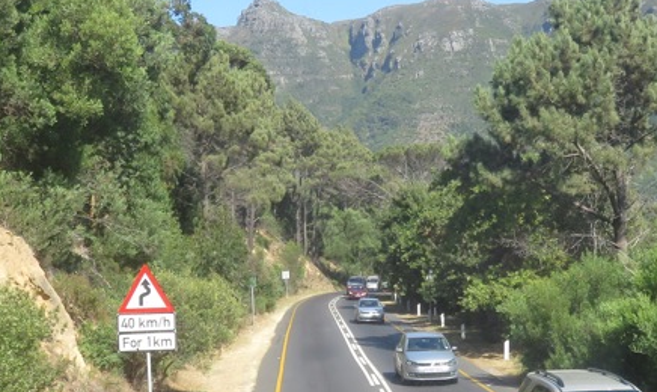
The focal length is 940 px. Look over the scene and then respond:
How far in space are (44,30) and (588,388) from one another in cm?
1718

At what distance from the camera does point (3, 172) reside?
908 inches

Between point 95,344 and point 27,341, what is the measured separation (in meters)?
8.23

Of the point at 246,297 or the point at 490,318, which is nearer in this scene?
the point at 490,318

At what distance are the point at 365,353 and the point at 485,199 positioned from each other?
861 cm

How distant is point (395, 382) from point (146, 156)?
1277cm

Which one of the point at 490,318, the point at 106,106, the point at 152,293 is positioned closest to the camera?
the point at 152,293

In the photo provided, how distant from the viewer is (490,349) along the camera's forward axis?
1551 inches

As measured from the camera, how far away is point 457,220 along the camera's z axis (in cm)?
4108

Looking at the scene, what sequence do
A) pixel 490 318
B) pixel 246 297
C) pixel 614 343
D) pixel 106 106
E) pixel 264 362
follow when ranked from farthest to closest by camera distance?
pixel 246 297, pixel 490 318, pixel 264 362, pixel 106 106, pixel 614 343

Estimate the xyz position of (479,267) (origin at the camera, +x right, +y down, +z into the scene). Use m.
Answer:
(6.89, 3.26, 41.99)

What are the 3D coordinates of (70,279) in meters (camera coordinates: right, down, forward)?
(-6.41, 2.10, 23.72)

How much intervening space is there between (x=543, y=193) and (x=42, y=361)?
2693 centimetres

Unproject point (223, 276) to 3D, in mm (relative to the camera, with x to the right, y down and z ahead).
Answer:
(-5221, 4083, 47392)

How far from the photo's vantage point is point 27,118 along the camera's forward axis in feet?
78.9

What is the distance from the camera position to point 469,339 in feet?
144

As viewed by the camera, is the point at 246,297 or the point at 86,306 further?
the point at 246,297

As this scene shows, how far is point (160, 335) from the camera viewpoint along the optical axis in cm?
1632

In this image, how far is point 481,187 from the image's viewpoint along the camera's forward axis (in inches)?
1531

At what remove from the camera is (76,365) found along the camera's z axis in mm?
18078

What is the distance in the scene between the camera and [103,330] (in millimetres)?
19682

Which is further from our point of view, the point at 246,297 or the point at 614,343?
the point at 246,297

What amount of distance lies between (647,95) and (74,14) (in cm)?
1857
